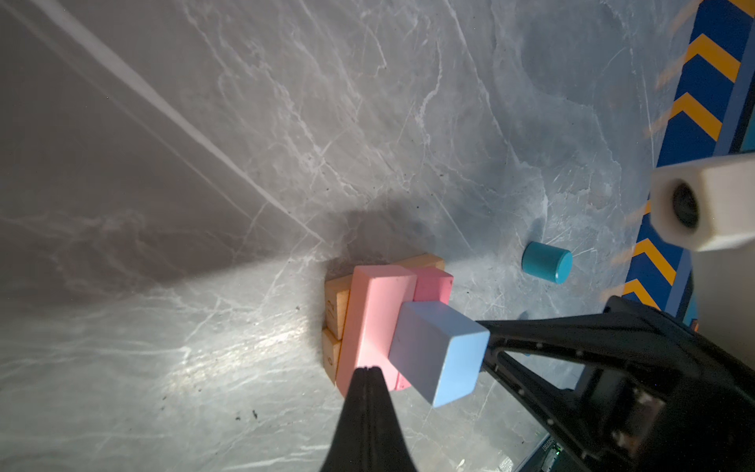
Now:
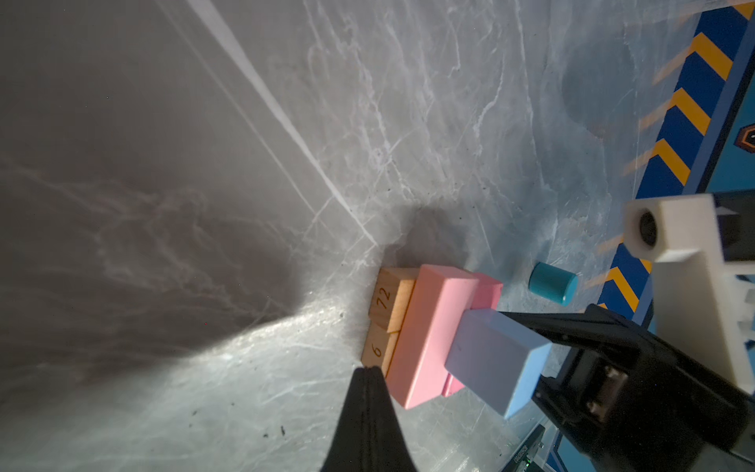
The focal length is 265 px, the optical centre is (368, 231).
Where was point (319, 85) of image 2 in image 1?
[235, 107]
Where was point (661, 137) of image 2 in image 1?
[683, 92]
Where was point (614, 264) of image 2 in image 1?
[641, 236]
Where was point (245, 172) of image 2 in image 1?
[176, 190]
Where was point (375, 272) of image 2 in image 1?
[326, 266]
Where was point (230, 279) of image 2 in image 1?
[177, 282]
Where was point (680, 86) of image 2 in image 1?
[699, 33]
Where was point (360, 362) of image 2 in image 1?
[327, 351]
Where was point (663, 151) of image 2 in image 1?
[688, 106]
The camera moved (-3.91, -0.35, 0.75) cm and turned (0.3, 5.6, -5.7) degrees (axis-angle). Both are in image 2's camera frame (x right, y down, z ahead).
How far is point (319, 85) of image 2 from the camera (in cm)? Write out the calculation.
Match in image 1: (235, 107)
Lens distortion: small, but non-square pixels can throw off triangulation
Depth: about 8.8 cm
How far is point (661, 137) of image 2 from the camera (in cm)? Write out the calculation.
Match in image 1: (683, 92)
Lens distortion: small, but non-square pixels can throw off triangulation
Depth: about 50.7 cm
